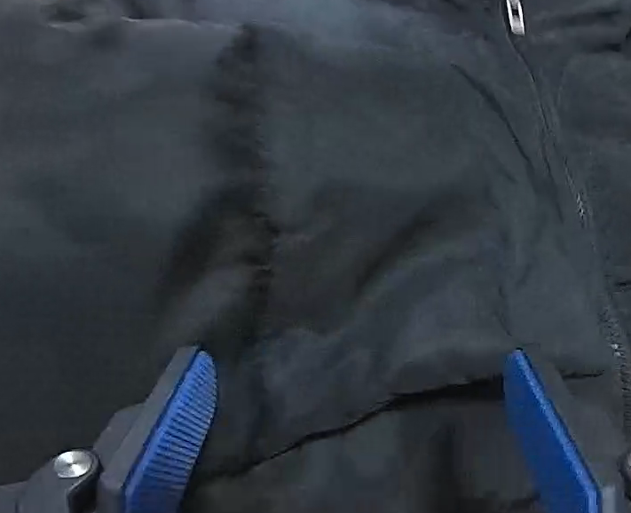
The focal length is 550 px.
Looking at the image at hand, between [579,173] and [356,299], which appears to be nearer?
[356,299]

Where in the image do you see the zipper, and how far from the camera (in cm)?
[581,210], 21.4 cm

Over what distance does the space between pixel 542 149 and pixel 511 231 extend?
0.170 ft

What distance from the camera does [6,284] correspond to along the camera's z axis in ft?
0.439

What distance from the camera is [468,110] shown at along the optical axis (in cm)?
20.1

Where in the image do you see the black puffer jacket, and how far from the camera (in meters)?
(370, 138), 0.176 meters

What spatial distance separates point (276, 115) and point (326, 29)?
6.7 centimetres

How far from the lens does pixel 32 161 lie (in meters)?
0.145

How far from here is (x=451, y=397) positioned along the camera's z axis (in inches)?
6.47

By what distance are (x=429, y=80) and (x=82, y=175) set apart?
0.416 feet

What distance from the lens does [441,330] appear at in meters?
0.165

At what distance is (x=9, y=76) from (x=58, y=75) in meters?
0.018

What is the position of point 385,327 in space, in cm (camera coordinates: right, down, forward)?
(2.1, 2.2, 16.5)

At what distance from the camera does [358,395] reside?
156 millimetres

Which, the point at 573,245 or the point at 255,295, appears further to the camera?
the point at 573,245

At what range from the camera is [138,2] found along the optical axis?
0.656 ft

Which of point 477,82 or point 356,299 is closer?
point 356,299

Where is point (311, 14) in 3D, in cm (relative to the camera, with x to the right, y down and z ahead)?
(-0.3, -10.0, 21.3)

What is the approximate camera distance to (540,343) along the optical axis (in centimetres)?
18.2
